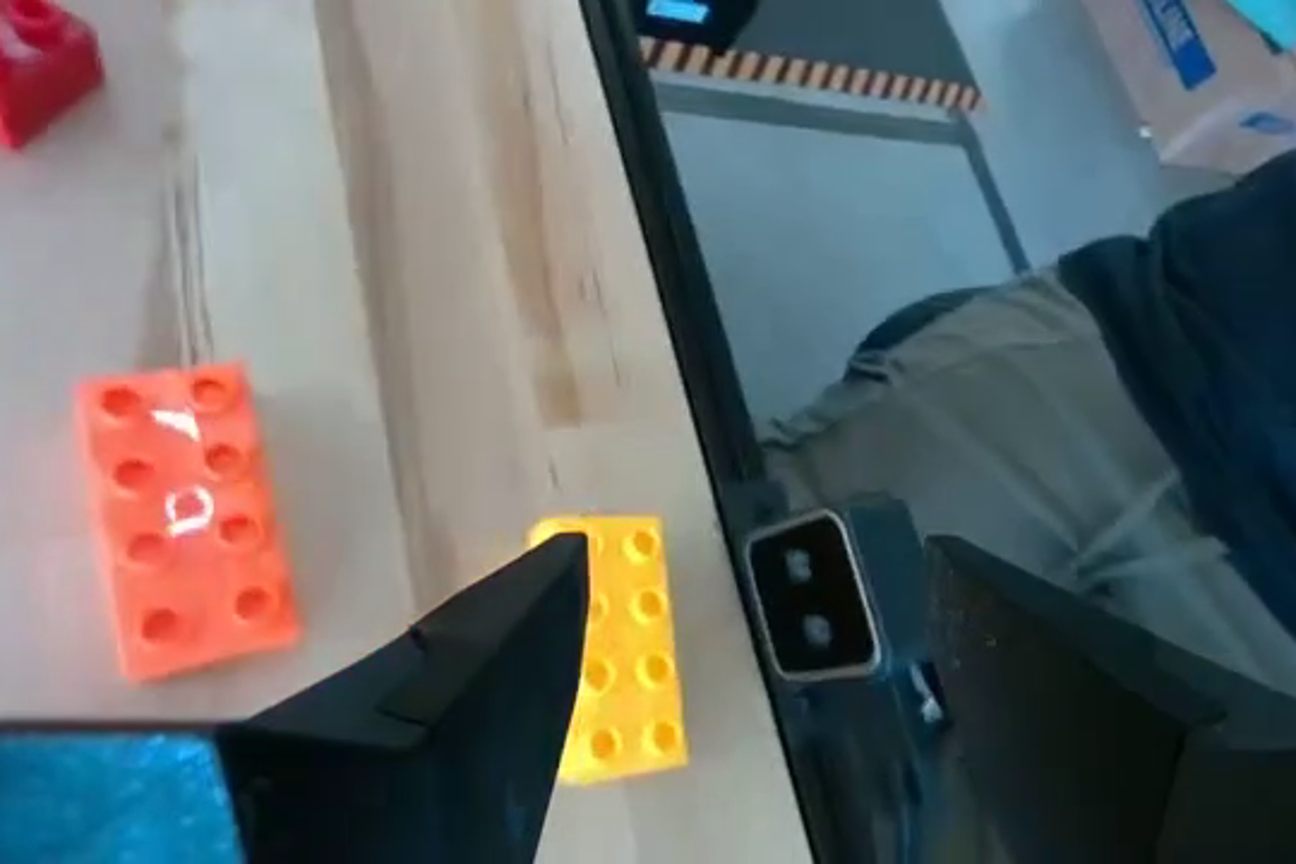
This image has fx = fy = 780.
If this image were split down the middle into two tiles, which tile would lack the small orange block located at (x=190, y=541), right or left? right
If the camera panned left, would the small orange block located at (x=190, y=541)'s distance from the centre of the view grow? no
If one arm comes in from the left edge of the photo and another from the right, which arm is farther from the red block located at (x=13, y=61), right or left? right
